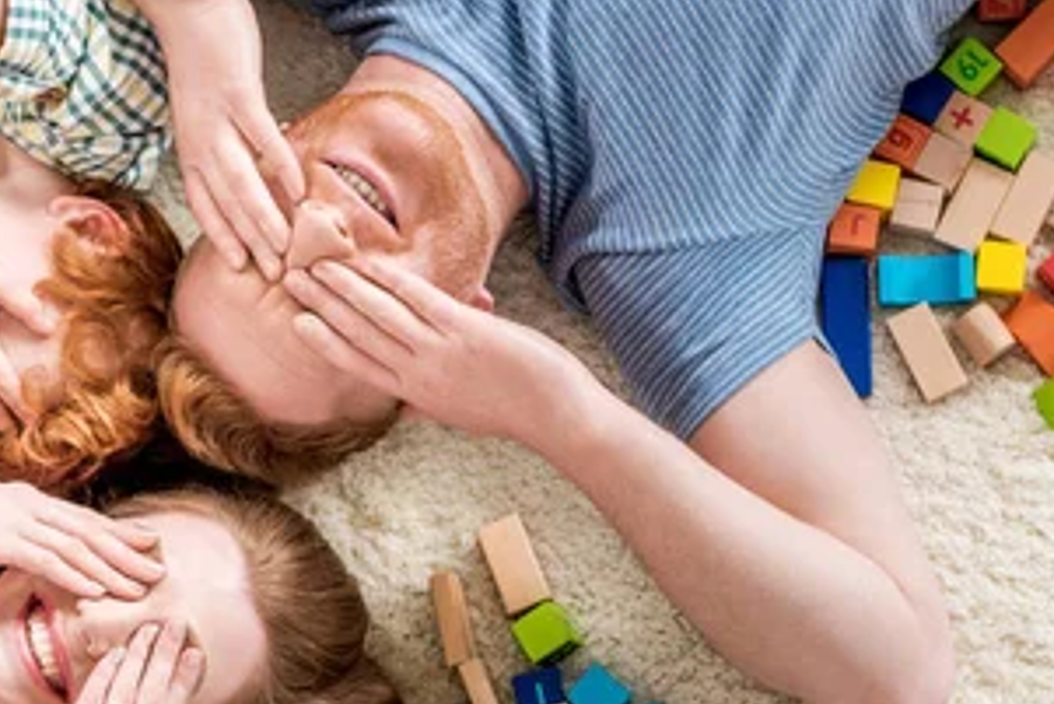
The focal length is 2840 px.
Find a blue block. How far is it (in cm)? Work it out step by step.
Position in the image: (849, 320)
Edges: (838, 260), (859, 397)
Size in the image = sqrt((859 - 838)^2 + (397 - 260)^2) = 139 px
Actual size: about 6.4 cm
Depth = focal length * actual size / size in the image = 2840 * 6.4 / 139 = 130.8 cm
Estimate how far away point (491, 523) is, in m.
1.318
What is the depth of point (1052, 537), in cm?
128.5
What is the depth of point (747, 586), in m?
1.200
